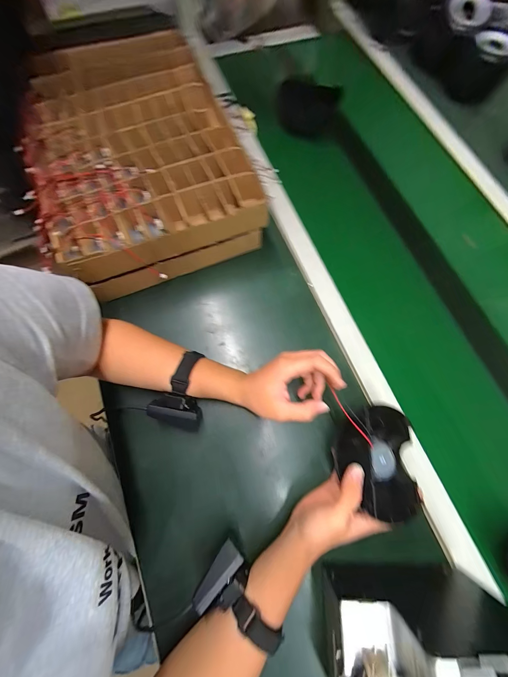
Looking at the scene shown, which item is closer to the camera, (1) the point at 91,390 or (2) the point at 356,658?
(2) the point at 356,658

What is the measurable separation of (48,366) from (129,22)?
960 mm

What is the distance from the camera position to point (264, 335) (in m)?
0.43

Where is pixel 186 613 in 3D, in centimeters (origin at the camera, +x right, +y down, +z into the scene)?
(-7.8, 31.5, 28.9)

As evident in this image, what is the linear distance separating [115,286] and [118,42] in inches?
16.99

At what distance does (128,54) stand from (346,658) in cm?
90.1

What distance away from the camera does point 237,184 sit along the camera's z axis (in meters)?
0.39

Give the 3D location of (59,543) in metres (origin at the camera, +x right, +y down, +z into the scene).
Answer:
(-0.141, 0.149, 0.183)

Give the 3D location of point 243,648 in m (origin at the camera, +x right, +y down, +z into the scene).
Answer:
(-0.012, 0.340, 0.277)

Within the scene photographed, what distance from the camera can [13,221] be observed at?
38.54 inches

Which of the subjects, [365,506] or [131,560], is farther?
[131,560]

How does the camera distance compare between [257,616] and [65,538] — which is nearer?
[65,538]

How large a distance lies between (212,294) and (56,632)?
0.41 metres

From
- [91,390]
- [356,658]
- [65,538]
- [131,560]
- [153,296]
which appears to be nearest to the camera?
[65,538]

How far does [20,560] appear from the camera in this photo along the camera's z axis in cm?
17.0

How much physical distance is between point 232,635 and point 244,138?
0.81 m

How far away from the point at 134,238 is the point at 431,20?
933 millimetres

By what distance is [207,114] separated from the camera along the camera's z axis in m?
0.42

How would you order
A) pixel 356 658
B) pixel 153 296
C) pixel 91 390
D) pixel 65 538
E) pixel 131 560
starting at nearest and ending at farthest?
1. pixel 65 538
2. pixel 356 658
3. pixel 131 560
4. pixel 153 296
5. pixel 91 390

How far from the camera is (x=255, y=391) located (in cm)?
33.1

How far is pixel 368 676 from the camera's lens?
0.24m

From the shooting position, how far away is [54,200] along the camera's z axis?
372 millimetres

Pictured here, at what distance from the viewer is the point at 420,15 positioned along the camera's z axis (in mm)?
615
